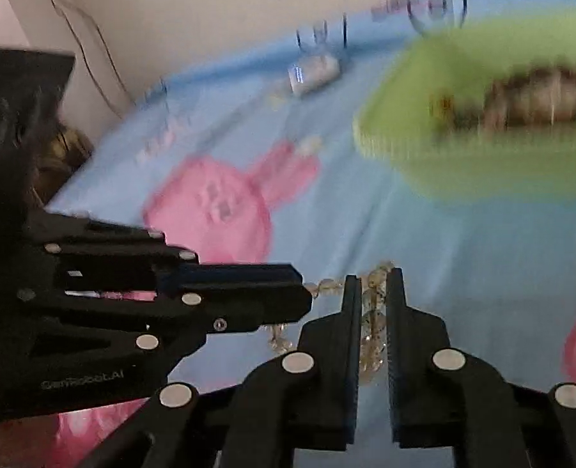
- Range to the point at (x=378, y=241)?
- Close to 21.0 centimetres.
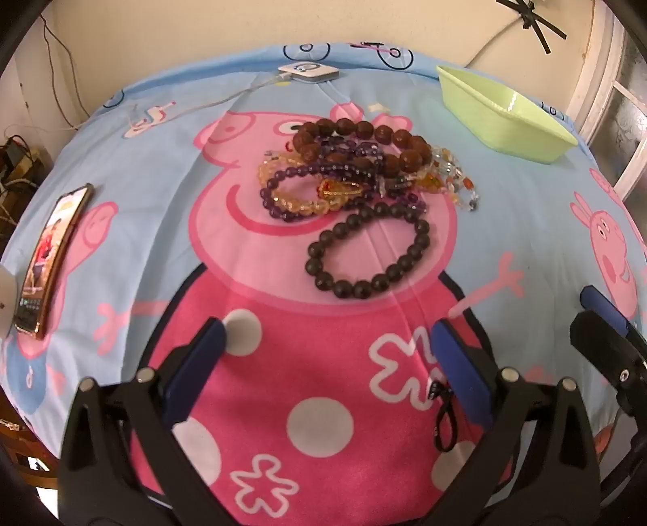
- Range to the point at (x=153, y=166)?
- Close to 18.3 centimetres.
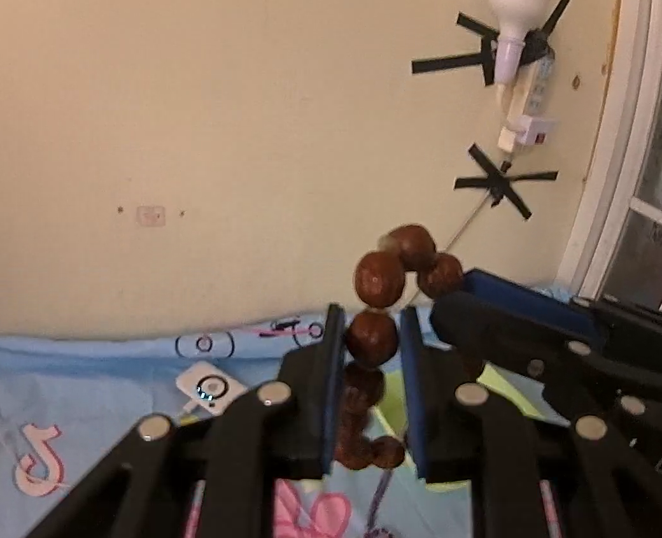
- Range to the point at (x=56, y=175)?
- Close to 36.6 centimetres.
